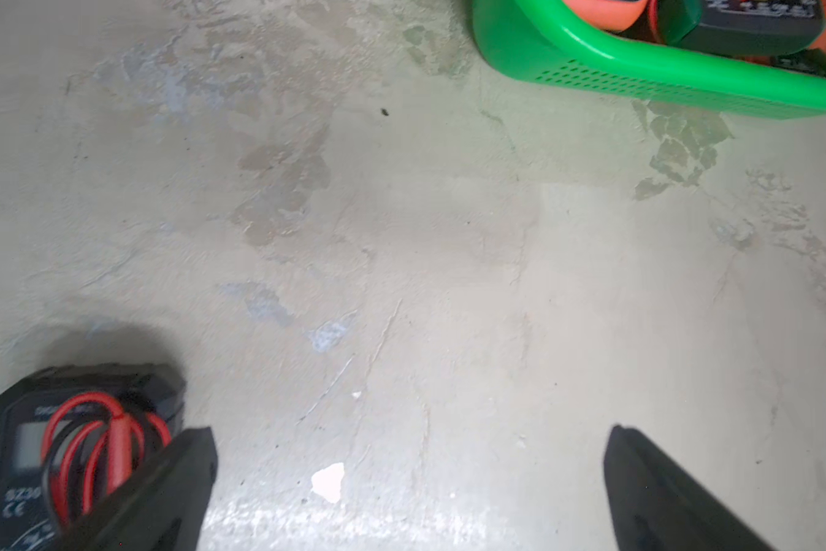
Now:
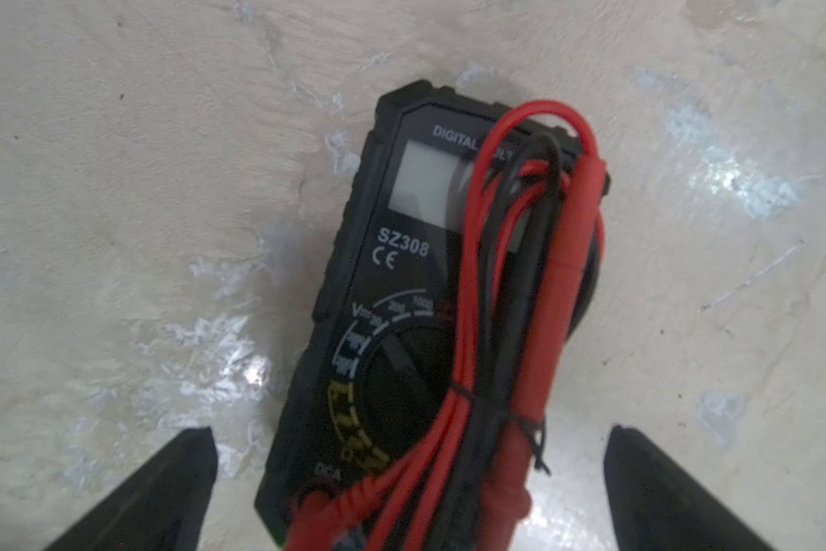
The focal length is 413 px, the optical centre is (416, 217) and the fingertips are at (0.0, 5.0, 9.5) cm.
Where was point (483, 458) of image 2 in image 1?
out of view
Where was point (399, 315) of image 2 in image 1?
[33, 543]
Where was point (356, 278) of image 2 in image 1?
out of view
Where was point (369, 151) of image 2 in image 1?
out of view
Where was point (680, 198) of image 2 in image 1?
[269, 356]
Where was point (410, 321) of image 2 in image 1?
[42, 544]
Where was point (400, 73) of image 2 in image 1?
[40, 345]
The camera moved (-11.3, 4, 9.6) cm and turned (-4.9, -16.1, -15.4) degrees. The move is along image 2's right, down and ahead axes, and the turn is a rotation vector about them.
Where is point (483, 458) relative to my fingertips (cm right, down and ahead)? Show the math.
Same point in image 1: out of view, so can't triangulate
Depth by eye: about 8.8 cm
Right of the camera: about 1.4 cm
Down from the camera: about 4.8 cm
Offset = (right, down, depth) - fingertips = (1.4, 4.8, 8.8) - (0.0, 5.0, 9.5) = (1.4, -0.2, -0.7) cm
Would closing now pinch that exact spot? yes
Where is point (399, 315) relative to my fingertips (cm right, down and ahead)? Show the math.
Same point in image 1: (33, 543)
Lens distortion: small
Without the rotation = (33, 543) rotated by (4.9, 16.1, 15.4) degrees = (170, 363)
Disparity in x = 170 - 399 = -229 px
Pixels from centre = 170 - 416 = -246 px
Depth = (focal length * move right - pixels from centre * move ahead) / disparity = (413 * (-11.3) - (-246) * 9.6) / (-229) = (-4666.9 - (-2361.6)) / (-229) = -2305.3 / (-229) = 10.1 cm
Right of the camera: about -0.4 cm
Down from the camera: about 2.2 cm
Offset = (right, down, depth) - fingertips = (-0.4, 2.2, 10.1) - (0.0, 5.0, 9.5) = (-0.4, -2.8, 0.6) cm
Would closing now pinch that exact spot? no
